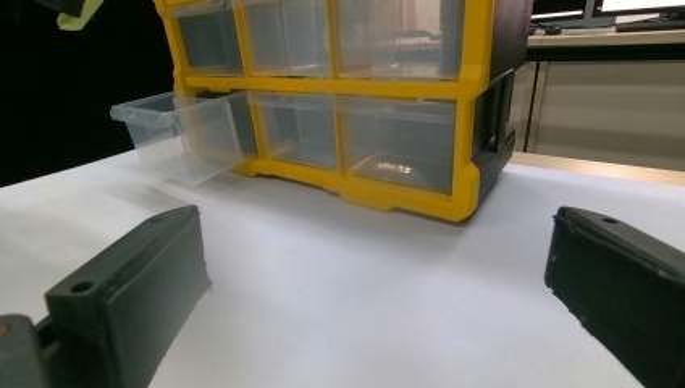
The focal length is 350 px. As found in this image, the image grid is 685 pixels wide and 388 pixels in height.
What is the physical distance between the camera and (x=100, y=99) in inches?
34.59

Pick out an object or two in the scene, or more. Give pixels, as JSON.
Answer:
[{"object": "clear drawer", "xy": [173, 134]}]

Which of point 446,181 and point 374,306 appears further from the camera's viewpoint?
point 446,181

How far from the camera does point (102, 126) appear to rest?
89.1 centimetres

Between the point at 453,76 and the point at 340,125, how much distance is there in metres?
0.12

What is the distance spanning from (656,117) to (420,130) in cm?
117.7

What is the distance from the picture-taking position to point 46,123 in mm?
804

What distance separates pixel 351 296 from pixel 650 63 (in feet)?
4.17

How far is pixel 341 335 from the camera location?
206 millimetres

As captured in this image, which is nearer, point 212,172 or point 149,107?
point 212,172

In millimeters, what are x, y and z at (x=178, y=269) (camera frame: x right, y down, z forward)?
(-36, 16, 76)

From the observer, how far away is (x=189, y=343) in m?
0.21

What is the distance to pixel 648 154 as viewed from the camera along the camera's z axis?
1.09 m

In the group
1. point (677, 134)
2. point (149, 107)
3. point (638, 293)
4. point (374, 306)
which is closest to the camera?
point (638, 293)

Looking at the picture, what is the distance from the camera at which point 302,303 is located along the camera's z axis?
0.764 feet

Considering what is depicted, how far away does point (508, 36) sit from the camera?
0.912 ft

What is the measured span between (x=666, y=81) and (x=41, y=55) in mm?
1627

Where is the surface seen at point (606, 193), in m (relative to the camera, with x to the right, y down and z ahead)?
(0.253, 0.000, 0.333)
